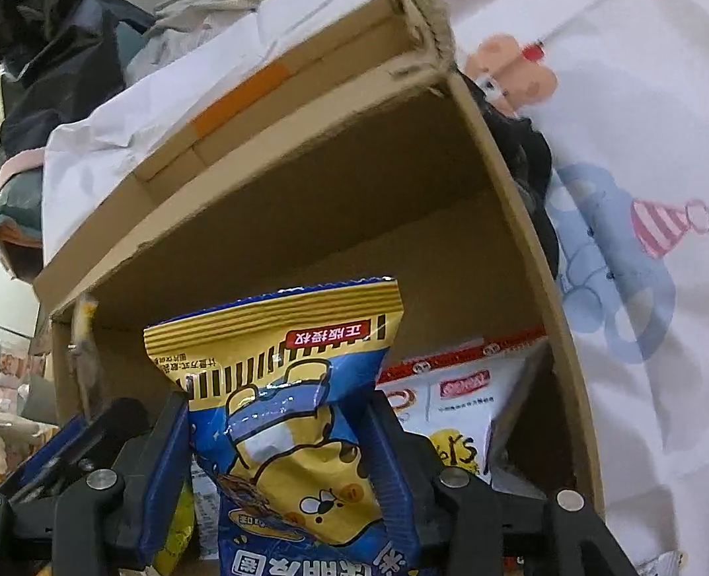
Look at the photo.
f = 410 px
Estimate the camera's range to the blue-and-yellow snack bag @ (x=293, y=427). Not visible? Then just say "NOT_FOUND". 0.100 m
